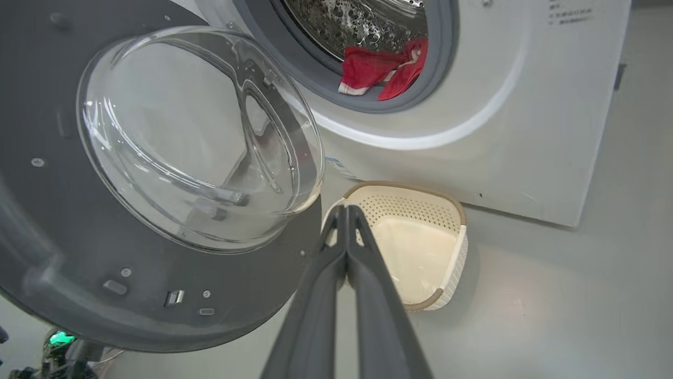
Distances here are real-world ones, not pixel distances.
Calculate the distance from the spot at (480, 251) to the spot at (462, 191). 12.6 cm.
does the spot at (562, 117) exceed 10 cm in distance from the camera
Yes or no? Yes.
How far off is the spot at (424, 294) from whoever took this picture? 52.0 cm.
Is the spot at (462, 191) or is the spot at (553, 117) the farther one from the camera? The spot at (462, 191).
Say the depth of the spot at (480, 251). 51.2 cm.
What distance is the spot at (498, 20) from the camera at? 22.7 cm.
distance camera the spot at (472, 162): 41.5 cm.
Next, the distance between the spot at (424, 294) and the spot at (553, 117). 37.7 cm.
